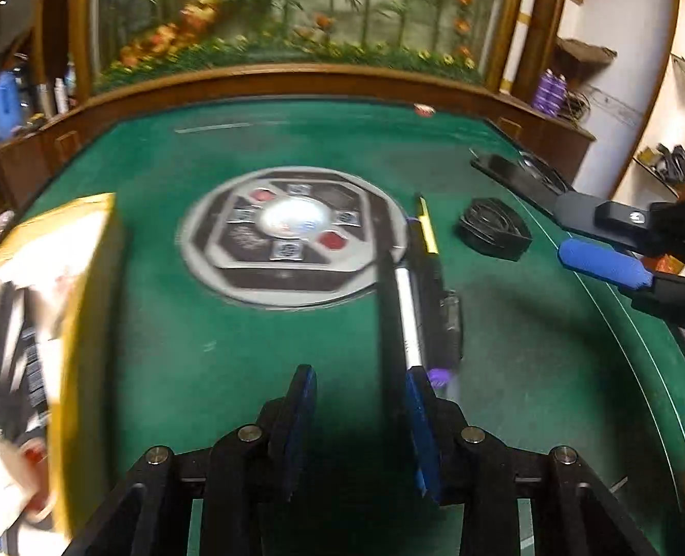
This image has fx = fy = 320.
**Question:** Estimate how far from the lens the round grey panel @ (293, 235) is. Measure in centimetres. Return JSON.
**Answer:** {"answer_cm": 24.6}

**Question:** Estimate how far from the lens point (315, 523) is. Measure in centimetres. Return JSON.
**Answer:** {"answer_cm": 11.0}

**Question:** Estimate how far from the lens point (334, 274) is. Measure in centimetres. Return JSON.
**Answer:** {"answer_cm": 21.8}

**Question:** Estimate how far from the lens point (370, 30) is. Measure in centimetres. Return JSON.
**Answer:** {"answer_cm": 97.9}

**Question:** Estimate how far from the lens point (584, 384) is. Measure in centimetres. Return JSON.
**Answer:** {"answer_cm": 16.6}

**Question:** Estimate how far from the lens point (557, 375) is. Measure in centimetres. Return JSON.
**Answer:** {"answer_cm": 17.1}

